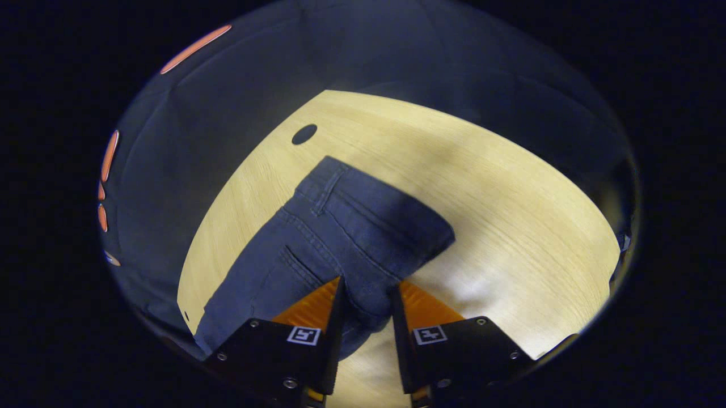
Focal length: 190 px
the point at <242, 299> camera distance: 157mm.
camera range to the point at <480, 263>: 112mm.
the point at <249, 266> camera distance: 177mm.
depth of the point at <439, 314>: 79mm.
distance from the point at <364, 219> to the point at <242, 299>: 189mm.
the point at <333, 256> depth value: 147mm.
